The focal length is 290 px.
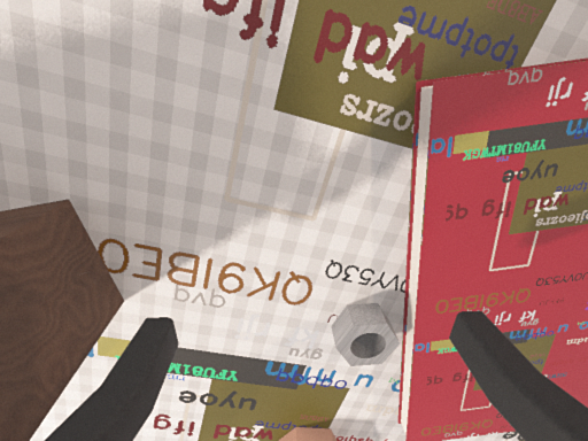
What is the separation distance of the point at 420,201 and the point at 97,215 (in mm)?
124

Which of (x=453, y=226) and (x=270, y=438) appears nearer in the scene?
(x=453, y=226)

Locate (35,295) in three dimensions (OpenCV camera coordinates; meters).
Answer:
(-0.079, 0.023, 0.090)

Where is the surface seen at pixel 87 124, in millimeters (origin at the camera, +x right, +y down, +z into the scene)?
(-70, -32, 99)

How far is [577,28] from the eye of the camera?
95mm

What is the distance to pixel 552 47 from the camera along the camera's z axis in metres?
0.097

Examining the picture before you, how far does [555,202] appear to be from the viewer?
0.107 meters

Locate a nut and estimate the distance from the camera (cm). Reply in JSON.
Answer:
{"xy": [366, 343], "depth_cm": 14.4}

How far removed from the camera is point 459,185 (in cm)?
10.2

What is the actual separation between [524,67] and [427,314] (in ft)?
0.323

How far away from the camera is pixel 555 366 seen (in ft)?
0.487

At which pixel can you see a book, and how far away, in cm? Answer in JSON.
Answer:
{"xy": [495, 238], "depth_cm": 11.3}

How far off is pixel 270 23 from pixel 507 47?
0.077 meters

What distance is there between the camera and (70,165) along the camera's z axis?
105 mm

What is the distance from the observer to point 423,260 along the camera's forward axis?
4.54 inches

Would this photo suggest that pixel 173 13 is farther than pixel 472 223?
No

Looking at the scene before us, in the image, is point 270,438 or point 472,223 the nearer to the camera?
point 472,223

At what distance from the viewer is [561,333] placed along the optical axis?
13.8 centimetres

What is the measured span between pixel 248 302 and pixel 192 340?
0.121ft
